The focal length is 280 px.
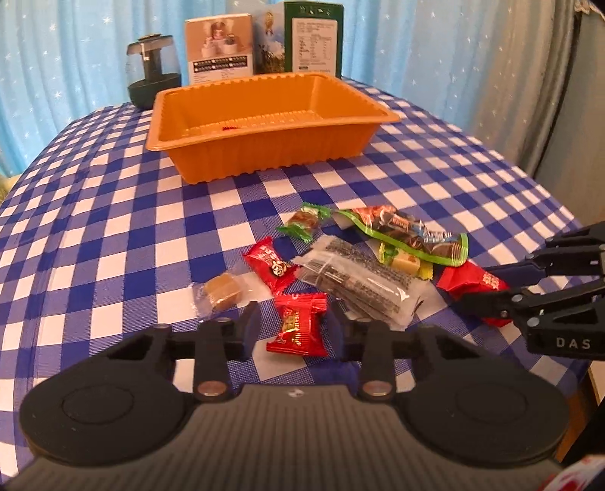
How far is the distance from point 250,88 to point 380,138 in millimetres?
212

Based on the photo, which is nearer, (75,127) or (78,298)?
(78,298)

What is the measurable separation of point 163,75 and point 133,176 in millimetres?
357

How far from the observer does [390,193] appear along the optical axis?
0.29 m

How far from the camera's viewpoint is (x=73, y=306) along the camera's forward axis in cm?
16.9

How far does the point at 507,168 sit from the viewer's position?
1.167ft

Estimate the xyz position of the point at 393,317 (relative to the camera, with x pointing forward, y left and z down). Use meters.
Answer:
(0.161, -0.060, 0.048)

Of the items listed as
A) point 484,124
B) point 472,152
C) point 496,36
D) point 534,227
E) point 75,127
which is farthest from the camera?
point 484,124

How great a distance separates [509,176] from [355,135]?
0.26 metres

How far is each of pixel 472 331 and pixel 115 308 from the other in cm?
26.0

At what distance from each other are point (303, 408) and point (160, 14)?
94.1 centimetres

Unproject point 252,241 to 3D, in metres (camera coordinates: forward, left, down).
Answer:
(0.230, 0.035, 0.002)

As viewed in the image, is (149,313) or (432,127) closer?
(149,313)

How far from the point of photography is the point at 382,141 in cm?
38.3

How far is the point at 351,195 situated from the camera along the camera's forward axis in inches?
11.04

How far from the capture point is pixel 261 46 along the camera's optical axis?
515mm

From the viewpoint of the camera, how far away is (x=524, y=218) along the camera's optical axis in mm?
264

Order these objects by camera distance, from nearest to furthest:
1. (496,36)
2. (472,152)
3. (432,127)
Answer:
(472,152) → (432,127) → (496,36)

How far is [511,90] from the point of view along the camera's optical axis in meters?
0.79

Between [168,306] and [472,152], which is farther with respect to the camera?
[472,152]

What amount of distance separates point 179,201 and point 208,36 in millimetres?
400

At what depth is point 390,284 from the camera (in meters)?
0.17

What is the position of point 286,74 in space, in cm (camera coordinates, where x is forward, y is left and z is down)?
(40.0, 1.4, -26.5)
